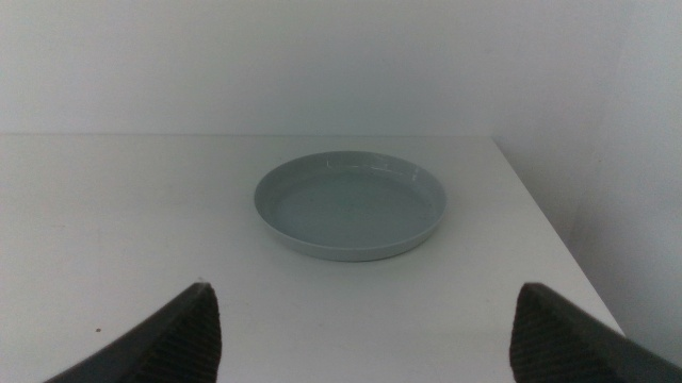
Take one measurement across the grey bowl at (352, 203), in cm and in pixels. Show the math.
Physical size ≈ 18.0 cm
Opposite edges: (256, 206), (444, 206)
Size in the image = 444 − 256 = 188 px
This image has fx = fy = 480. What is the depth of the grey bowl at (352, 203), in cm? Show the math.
Distance = focal length × physical size ÷ size in the image = 480 × 18.0 ÷ 188 = 46.0 cm
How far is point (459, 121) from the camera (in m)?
0.648
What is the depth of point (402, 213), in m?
0.472
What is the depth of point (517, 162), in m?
0.679
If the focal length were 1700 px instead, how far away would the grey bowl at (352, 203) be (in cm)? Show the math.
Distance = focal length × physical size ÷ size in the image = 1700 × 18.0 ÷ 188 = 162.8 cm
